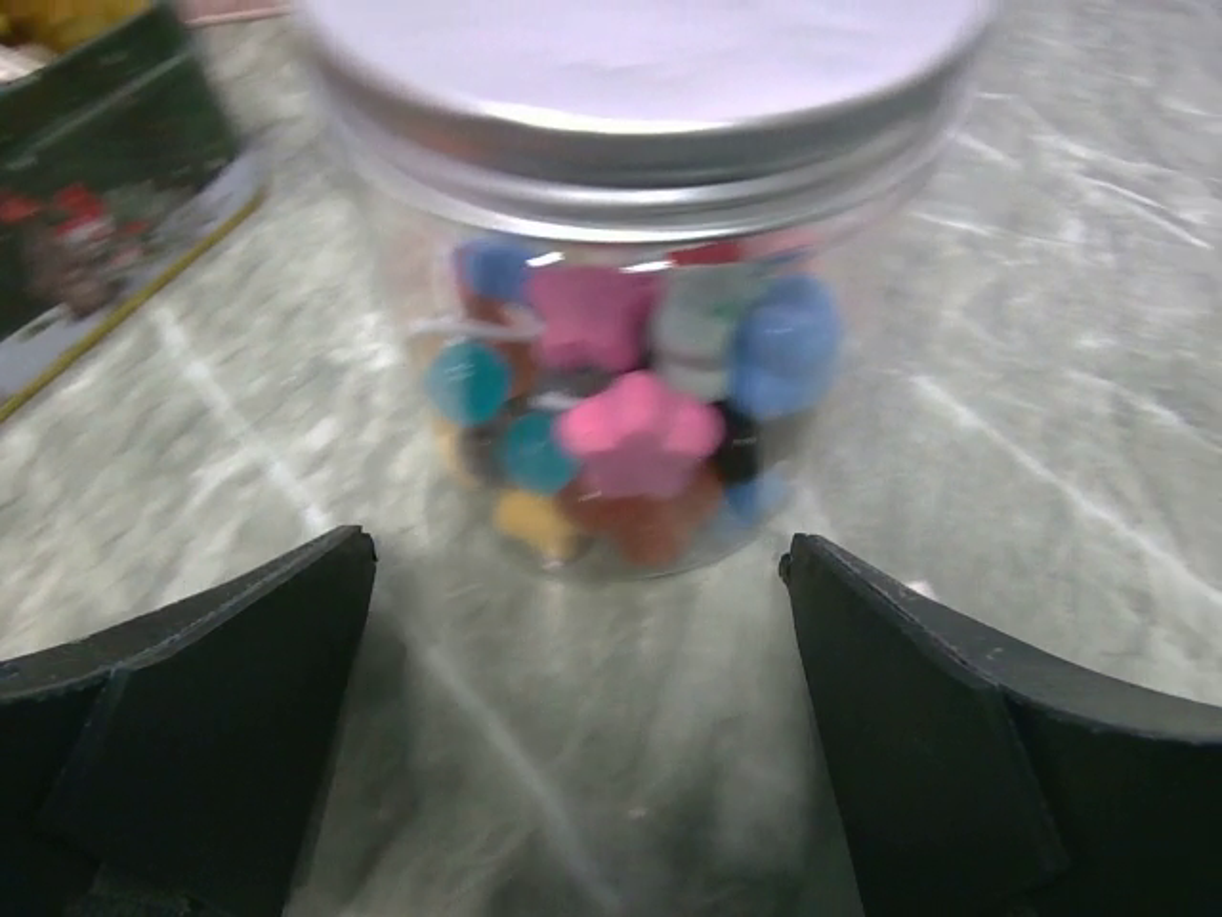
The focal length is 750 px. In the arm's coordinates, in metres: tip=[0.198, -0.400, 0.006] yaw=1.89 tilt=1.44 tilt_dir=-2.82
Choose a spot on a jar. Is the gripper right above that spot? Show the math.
Jar: at (621, 199)
Where the gripper would land: (578, 552)
Error right in the image ≈ 0.007 m
Error up in the image ≈ 0.004 m
Image right, in the arm's axes = (cos(yaw), sin(yaw)) = (cos(1.89), sin(1.89)) = (-0.314, 0.949)
Image up, in the arm's axes = (-sin(yaw), cos(yaw)) = (-0.949, -0.314)
Move = error right × image right + error up × image up = 0.007 × (-0.314, 0.949) + 0.004 × (-0.949, -0.314) = (-0.006, 0.005) m
New position = tip + move = (0.198, -0.400) + (-0.006, 0.005) = (0.192, -0.395) m
Distance to move = √((-0.006)² + 0.005²) = 0.008 m
Lined up (within 0.02 m)? 0.008 < 0.02, so yes
